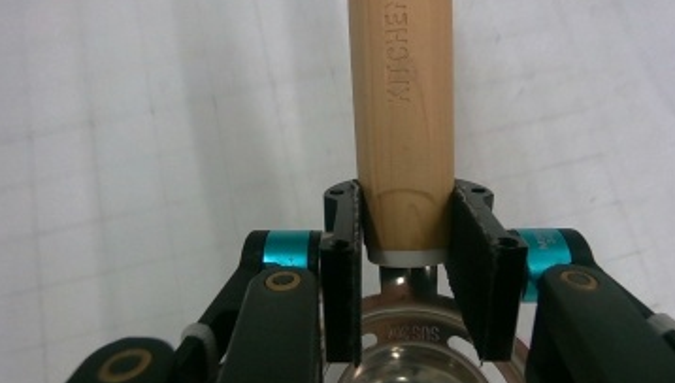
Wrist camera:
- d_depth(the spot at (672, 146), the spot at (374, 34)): 0.058 m
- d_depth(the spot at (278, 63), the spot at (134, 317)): 0.022 m
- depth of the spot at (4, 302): 0.148 m
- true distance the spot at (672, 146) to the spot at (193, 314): 0.190 m
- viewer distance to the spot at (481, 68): 0.163 m
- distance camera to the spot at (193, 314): 0.144 m
